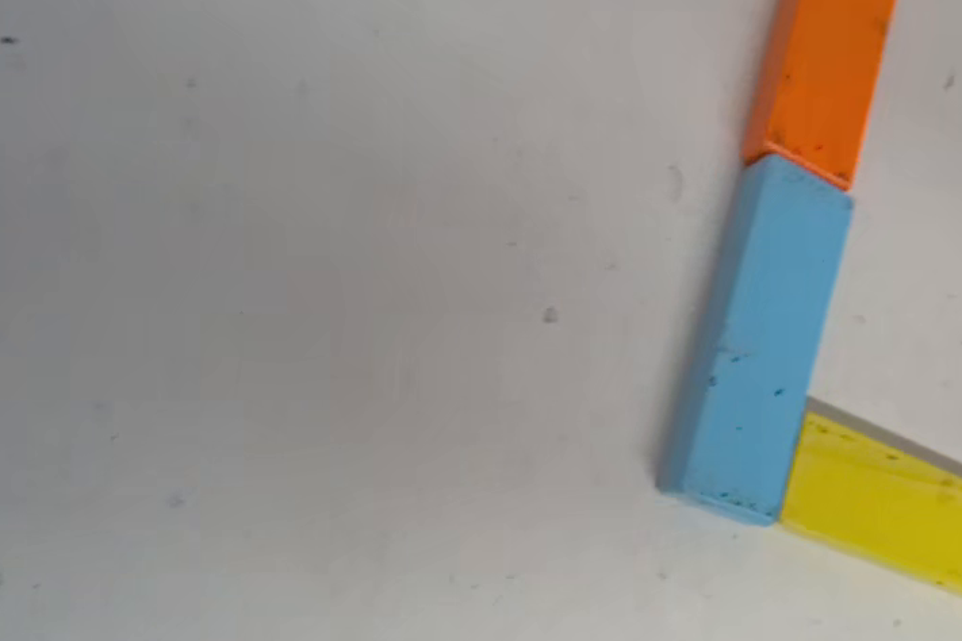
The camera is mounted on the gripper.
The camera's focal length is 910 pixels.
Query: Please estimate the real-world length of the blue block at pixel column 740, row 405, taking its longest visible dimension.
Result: 8.7cm
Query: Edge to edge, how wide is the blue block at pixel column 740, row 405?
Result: 3.2cm
